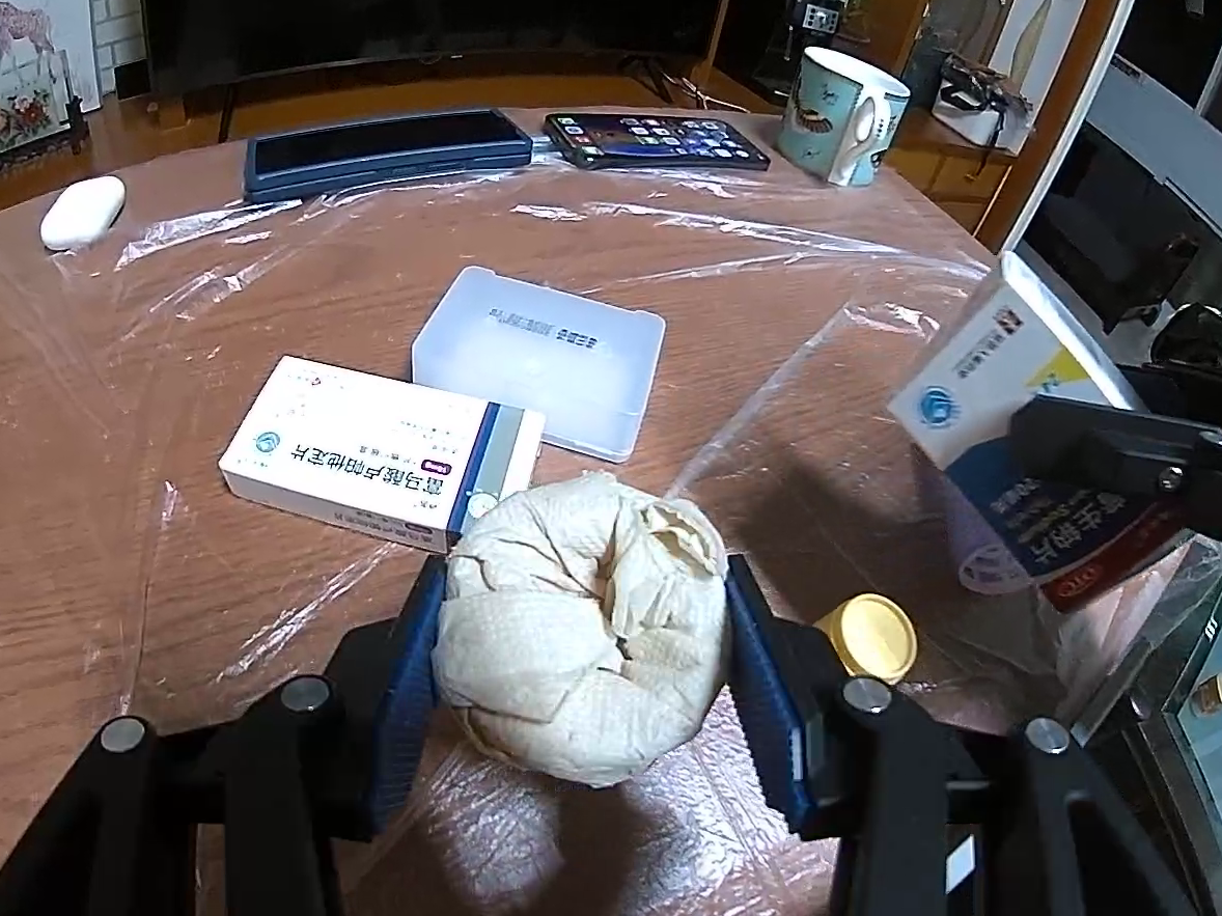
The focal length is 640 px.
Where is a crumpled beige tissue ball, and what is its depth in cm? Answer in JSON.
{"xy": [579, 629], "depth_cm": 9.7}
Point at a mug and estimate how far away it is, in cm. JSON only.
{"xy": [843, 115], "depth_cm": 36.9}
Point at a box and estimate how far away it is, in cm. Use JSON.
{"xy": [994, 411], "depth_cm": 12.0}
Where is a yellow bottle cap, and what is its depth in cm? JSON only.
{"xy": [869, 634], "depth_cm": 13.9}
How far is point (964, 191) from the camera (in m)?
1.855
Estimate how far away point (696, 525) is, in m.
0.112
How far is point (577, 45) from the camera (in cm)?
119.0
